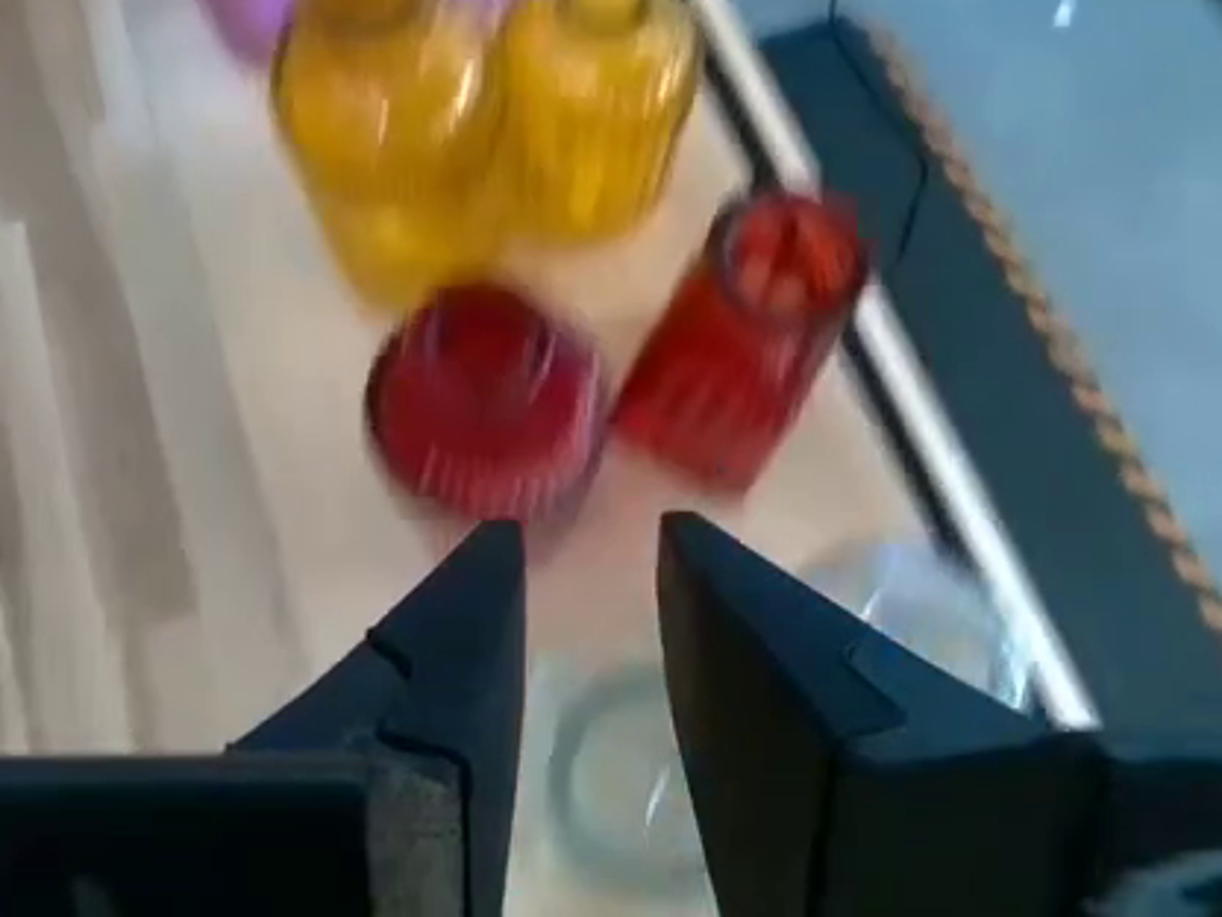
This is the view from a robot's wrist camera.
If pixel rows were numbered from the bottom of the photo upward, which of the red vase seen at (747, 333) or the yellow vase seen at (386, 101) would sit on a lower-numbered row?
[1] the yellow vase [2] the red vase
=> 2
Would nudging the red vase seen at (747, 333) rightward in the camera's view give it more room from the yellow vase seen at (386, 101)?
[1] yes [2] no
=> 1
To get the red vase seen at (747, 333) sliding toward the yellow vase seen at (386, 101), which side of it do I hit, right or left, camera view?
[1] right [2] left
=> 1
